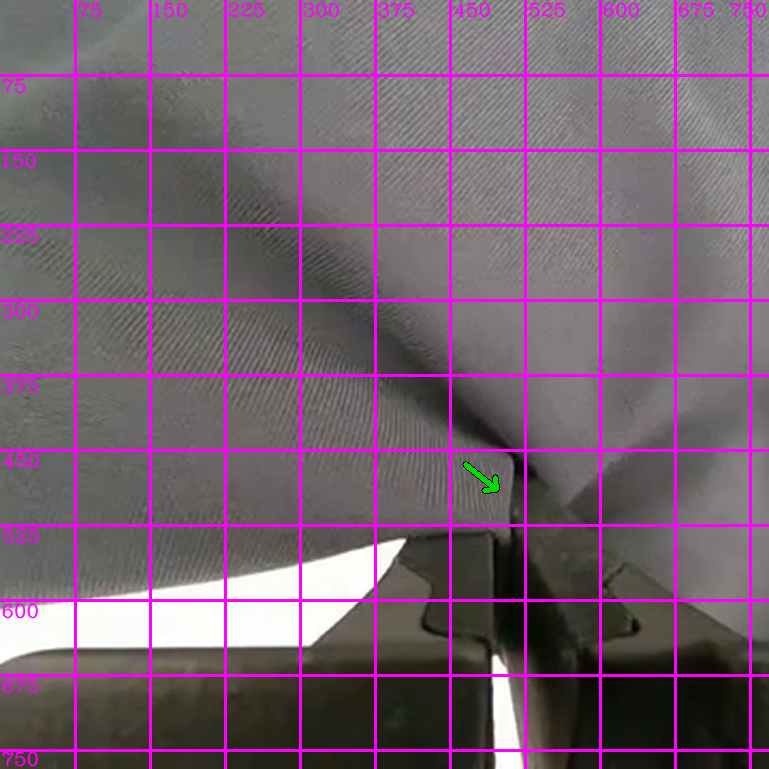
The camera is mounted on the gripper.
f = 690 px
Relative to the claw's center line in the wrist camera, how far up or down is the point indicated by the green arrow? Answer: Up 0.4in
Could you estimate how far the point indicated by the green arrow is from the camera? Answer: 3.7in
